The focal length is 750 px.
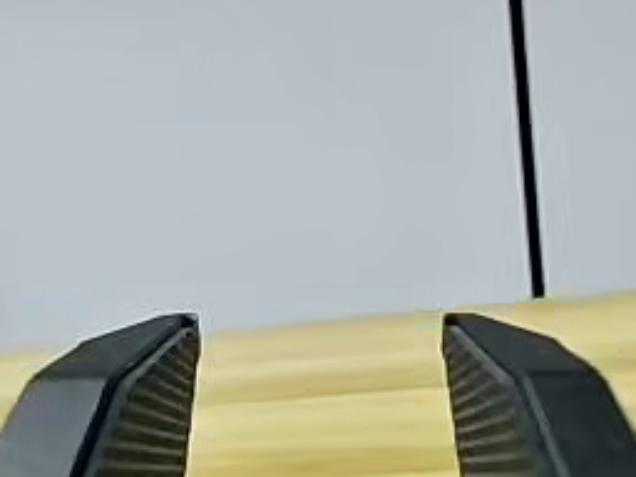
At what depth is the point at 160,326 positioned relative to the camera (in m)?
0.09

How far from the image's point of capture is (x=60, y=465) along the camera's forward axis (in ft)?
0.21

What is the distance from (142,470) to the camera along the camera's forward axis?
0.07 metres

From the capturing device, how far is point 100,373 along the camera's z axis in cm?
7.4

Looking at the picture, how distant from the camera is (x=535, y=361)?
0.247ft

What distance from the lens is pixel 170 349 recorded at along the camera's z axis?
8.5cm
